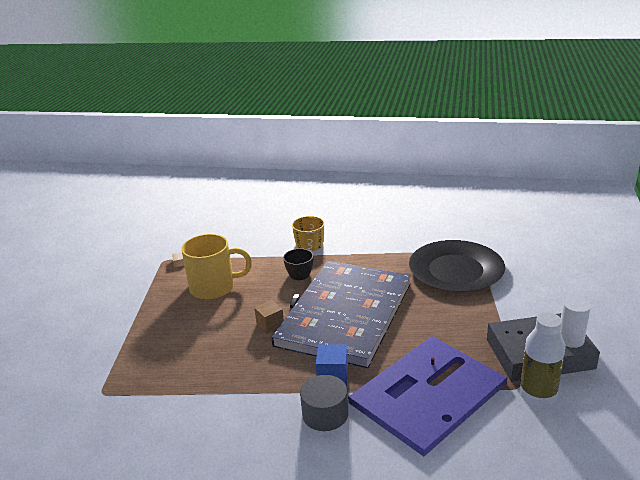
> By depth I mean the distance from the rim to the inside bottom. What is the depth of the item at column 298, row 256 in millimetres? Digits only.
34
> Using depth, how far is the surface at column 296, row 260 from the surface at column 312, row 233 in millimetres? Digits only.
67
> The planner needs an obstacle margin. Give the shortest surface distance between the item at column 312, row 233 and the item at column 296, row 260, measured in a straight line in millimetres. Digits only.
50
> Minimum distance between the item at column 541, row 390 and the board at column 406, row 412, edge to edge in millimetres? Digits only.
19
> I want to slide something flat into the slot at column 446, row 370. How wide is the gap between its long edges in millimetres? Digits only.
18
